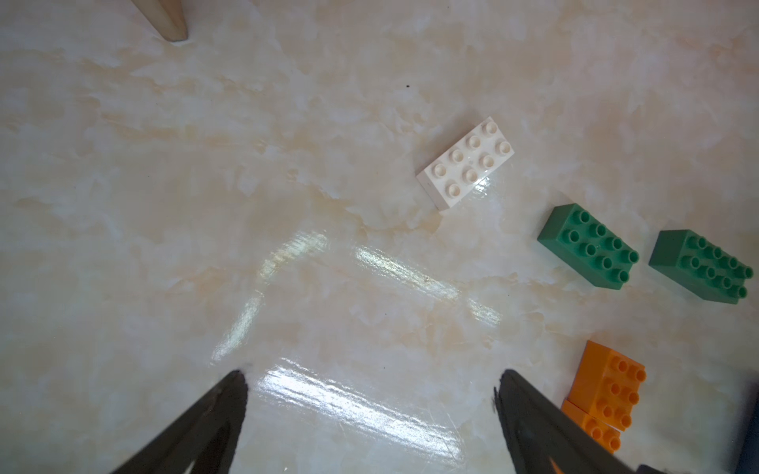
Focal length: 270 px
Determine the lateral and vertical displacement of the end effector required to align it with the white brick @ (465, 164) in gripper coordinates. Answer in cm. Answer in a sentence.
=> In the end effector's frame, pointing the fingers straight at the white brick @ (465, 164) calls for a shift of 6.3cm right and 4.3cm up.
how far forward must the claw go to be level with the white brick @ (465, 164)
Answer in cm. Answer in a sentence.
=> The approach depth from the fingertips to the white brick @ (465, 164) is about 12.4cm.
